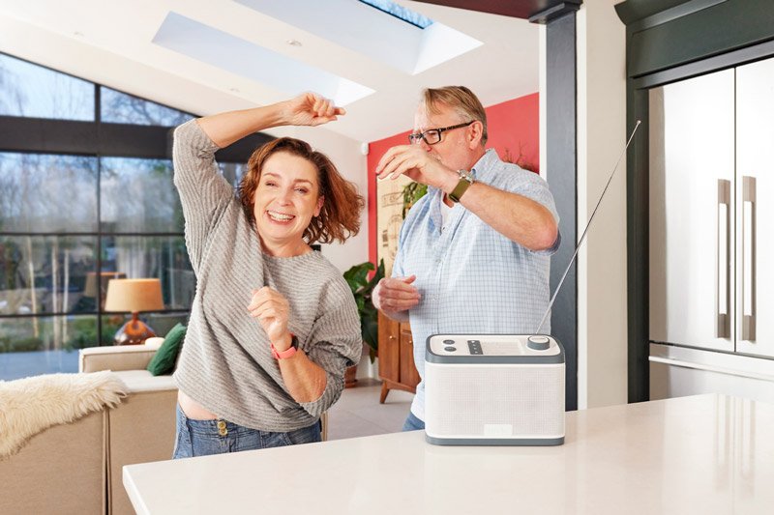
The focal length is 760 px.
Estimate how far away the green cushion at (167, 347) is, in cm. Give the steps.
Edge pixels: (185, 323), (155, 376)
Actual size ~ 36.6 cm
Size in pixels = sqrt((185 - 155)**2 + (376 - 323)**2) = 61 px
Depth = focal length * actual size / size in pixels = 760 * 36.6 / 61 = 456.0 cm
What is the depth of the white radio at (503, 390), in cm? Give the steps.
Edge pixels: (424, 390), (565, 390)
Actual size ~ 24.0 cm
Size in pixels = 565 - 424 = 141 px
Depth = focal length * actual size / size in pixels = 760 * 24.0 / 141 = 129.4 cm
